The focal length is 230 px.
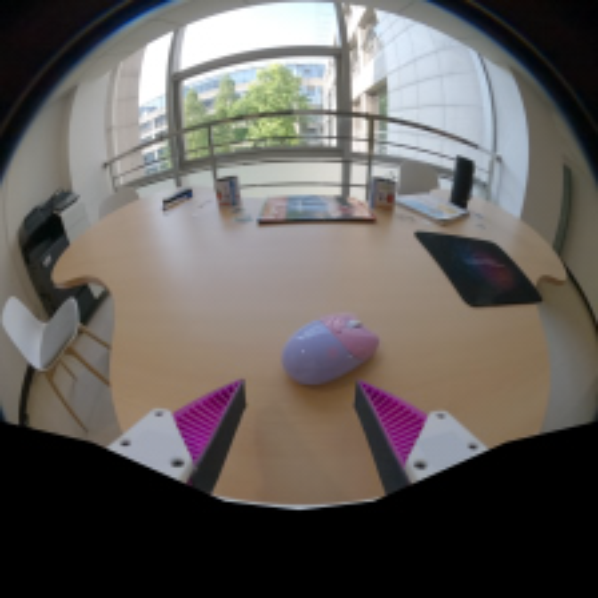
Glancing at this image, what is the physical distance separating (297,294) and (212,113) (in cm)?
206.2

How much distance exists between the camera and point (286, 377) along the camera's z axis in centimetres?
22.2

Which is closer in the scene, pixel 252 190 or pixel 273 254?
pixel 273 254

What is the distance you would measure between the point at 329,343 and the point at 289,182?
188.5cm

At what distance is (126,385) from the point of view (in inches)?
7.90

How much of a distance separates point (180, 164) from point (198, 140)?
298 millimetres

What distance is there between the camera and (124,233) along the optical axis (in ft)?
1.87

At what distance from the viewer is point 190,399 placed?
0.20m

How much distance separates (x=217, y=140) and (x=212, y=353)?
2001 millimetres

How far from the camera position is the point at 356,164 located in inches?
64.66

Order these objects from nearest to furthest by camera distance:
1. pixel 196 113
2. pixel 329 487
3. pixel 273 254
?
pixel 329 487
pixel 273 254
pixel 196 113

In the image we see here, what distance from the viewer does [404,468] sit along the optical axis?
62mm

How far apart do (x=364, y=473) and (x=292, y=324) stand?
185 millimetres

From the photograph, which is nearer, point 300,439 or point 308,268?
point 300,439

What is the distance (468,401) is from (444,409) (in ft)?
0.12

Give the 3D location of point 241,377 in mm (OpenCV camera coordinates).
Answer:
(-58, 80, 222)

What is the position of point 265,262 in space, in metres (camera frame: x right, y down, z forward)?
(-0.056, -0.058, 0.380)

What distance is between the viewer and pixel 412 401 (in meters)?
0.19

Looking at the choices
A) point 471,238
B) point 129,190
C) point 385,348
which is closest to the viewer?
point 385,348

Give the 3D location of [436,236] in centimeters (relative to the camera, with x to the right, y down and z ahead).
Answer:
(32.0, -14.5, 46.4)

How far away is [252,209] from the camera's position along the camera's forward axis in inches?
23.35

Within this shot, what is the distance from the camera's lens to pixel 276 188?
72.16 inches

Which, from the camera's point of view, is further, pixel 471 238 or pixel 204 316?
pixel 471 238
